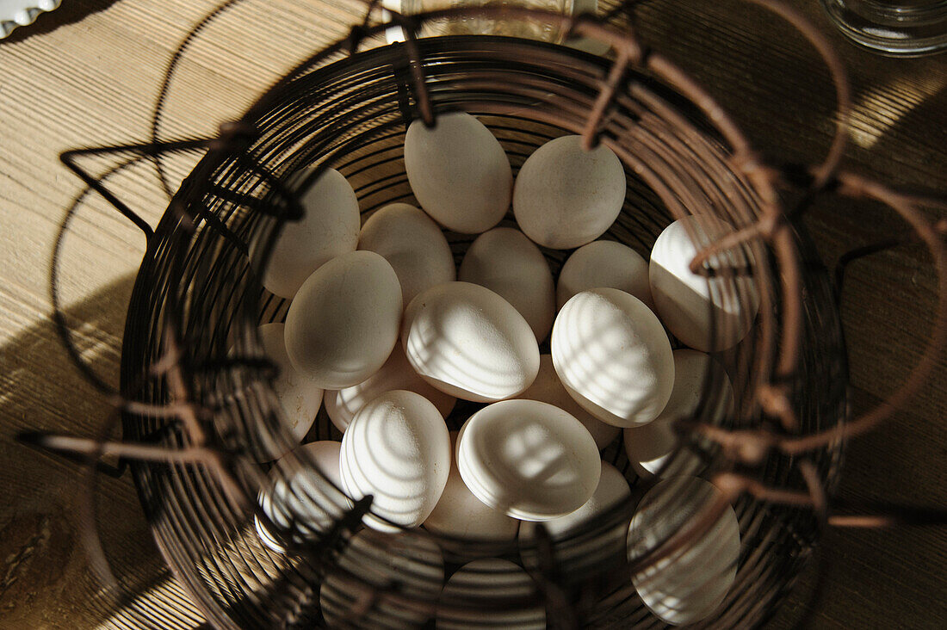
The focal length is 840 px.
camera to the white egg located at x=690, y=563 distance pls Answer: 32.4 centimetres
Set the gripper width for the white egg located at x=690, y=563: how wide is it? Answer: 4.3 centimetres
